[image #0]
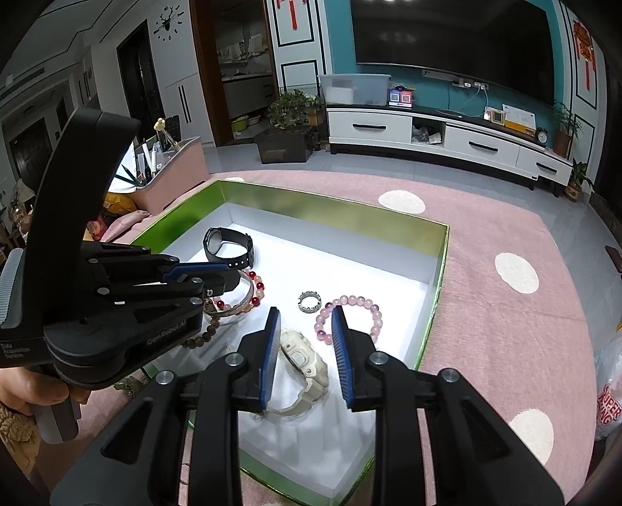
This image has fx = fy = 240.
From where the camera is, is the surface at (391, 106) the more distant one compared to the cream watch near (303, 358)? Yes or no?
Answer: yes
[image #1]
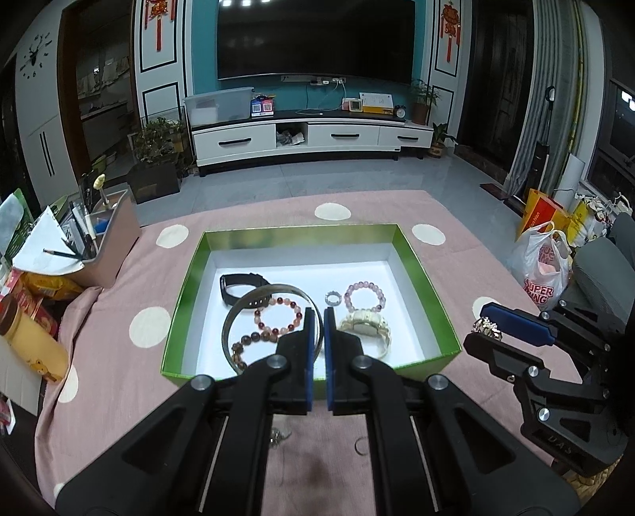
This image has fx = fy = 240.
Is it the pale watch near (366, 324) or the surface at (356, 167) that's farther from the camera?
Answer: the surface at (356, 167)
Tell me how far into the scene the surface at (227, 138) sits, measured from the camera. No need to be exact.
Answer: 5 feet
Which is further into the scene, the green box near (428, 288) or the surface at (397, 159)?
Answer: the surface at (397, 159)
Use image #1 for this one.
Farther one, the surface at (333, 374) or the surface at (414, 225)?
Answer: the surface at (414, 225)
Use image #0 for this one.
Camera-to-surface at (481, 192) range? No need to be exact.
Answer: 4 feet
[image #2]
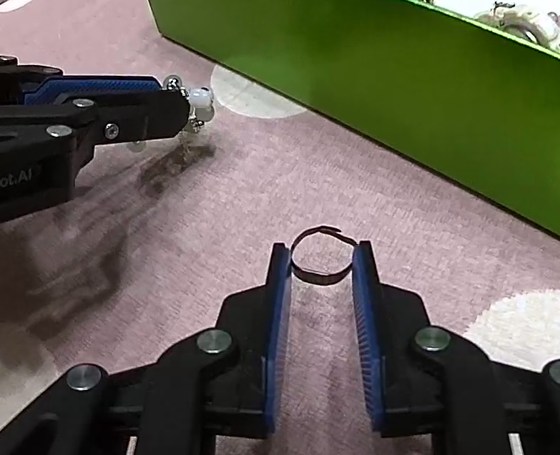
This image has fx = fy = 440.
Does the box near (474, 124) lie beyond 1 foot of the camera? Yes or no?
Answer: no
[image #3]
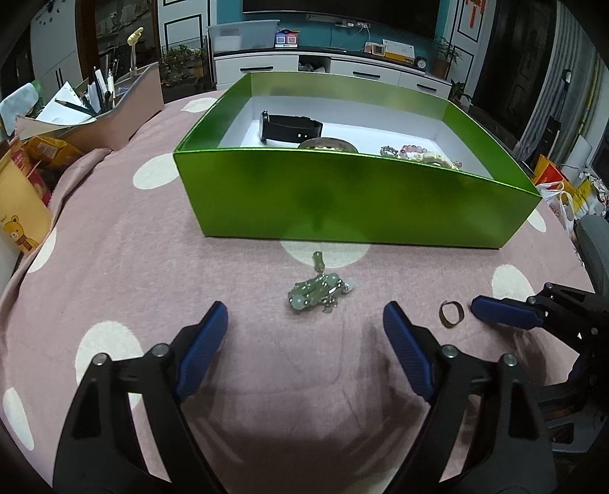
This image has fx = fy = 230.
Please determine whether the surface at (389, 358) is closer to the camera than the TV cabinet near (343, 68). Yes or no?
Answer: yes
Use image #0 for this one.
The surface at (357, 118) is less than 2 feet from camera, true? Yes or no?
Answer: no
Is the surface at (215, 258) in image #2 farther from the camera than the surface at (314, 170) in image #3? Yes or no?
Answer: yes
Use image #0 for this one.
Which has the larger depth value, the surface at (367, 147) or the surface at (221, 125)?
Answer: the surface at (221, 125)
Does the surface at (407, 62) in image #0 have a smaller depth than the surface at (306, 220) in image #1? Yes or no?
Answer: no
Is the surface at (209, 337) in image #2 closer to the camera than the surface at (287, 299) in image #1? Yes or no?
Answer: yes
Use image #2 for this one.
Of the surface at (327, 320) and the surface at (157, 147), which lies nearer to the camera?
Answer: the surface at (327, 320)
